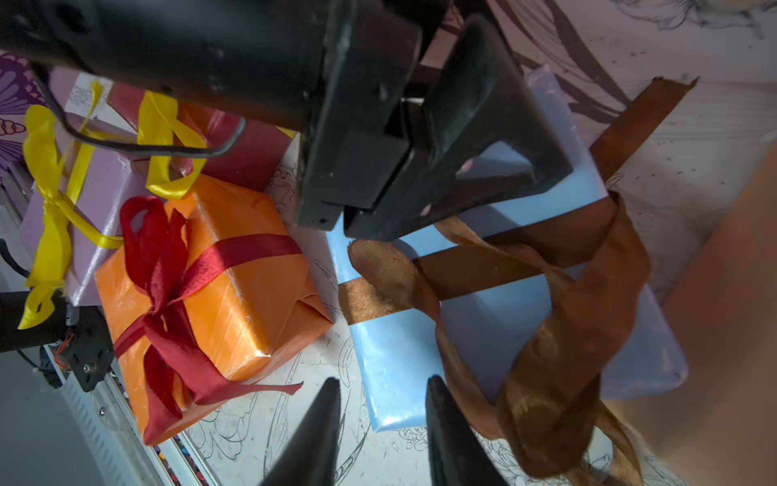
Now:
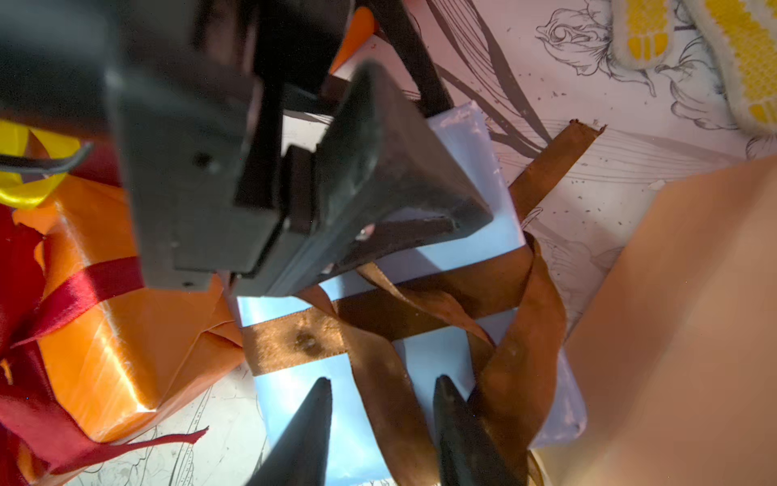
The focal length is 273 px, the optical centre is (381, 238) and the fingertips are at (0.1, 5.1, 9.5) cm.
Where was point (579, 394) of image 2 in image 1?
[677, 346]
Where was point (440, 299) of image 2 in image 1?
[520, 248]
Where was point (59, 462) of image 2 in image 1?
[202, 393]
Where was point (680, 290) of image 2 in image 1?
out of view
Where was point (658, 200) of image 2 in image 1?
[769, 154]
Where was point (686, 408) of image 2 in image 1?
out of view
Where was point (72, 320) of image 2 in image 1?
[208, 283]
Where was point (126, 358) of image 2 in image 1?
[247, 313]
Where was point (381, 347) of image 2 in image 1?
[463, 295]
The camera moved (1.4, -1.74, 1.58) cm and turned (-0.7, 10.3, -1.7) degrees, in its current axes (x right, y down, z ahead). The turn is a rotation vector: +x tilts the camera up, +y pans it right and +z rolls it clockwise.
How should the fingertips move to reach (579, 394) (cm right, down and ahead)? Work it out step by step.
Match in image 1: (677, 346)
Lens distortion: small
Without the rotation = (677, 346) rotated by (0.7, -10.3, 1.7) degrees = (583, 333)
Disparity in y = 333 - 394 = -61 px
Pixels from centre = 333 - 238 = 95 px
Depth = (focal length · move down - pixels from centre · move ahead) / disparity = (273 · (-1.74) - 95 · 1.58) / (-61) = (-475.02 - 150.1) / (-61) = -625.12 / (-61) = 10.2 cm
Right of the camera ≈ 7.4 cm
Down from the camera ≈ 5.5 cm
Offset = (right, down, depth) - fingertips = (7.4, 5.5, 10.2) - (0.1, 5.1, 9.5) = (7.3, 0.4, 0.7) cm
Between the fingers? no
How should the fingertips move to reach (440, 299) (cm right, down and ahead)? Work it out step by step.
Match in image 1: (520, 248)
Lens distortion: small, but non-square pixels can throw off triangulation
Depth by eye ≈ 10.3 cm
Right of the camera ≈ 2.2 cm
Down from the camera ≈ 2.1 cm
Offset = (right, down, depth) - fingertips = (2.2, 2.1, 10.3) - (0.1, 5.1, 9.5) = (2.1, -3.0, 0.8) cm
Between the fingers? no
